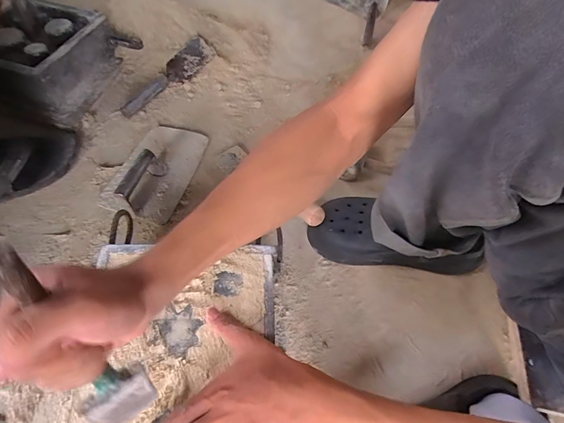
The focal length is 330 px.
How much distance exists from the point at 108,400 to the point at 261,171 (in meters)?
0.231

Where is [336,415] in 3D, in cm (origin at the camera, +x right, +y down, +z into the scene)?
(4.4, 16.7, 28.0)

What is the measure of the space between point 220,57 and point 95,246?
554 millimetres

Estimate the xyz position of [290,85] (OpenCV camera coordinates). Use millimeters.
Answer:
(20, -324, 867)

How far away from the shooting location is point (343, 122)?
32.0cm

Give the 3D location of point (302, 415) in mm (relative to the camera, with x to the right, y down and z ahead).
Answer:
(17, 178, 294)

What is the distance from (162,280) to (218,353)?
6.97 inches

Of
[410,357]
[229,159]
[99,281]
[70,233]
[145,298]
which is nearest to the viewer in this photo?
[99,281]

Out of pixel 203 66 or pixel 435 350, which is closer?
pixel 435 350

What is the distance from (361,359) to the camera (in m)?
0.504

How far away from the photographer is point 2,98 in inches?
25.24

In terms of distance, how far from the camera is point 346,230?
0.542 metres

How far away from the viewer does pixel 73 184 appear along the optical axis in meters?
0.612

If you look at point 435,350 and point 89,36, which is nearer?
point 435,350

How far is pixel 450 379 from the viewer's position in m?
0.489

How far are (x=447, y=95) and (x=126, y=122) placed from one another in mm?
688

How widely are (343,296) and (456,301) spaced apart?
0.172m

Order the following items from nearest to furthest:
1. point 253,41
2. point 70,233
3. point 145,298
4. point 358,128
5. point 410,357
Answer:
point 145,298, point 358,128, point 410,357, point 70,233, point 253,41

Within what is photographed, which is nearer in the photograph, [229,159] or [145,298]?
[145,298]

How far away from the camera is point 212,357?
37.1 centimetres

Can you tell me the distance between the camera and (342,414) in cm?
27.7

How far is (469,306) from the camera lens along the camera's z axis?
1.787ft

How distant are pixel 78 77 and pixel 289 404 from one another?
2.508ft
